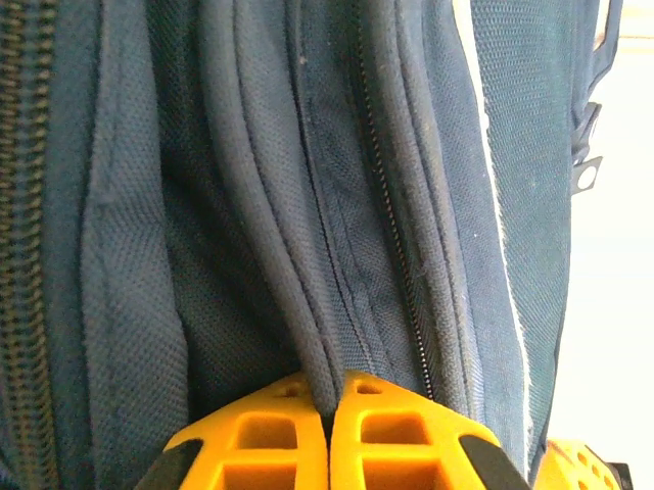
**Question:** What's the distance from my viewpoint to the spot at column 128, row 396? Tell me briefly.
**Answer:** Looks like 6.6 cm.

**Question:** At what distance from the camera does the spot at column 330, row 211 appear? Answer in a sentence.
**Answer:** It's roughly 8.2 cm from the lens.

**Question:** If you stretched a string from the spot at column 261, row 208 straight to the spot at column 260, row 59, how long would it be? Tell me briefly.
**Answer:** Best guess: 2.5 cm.

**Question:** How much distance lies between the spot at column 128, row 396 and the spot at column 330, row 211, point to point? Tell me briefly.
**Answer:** About 4.9 cm.

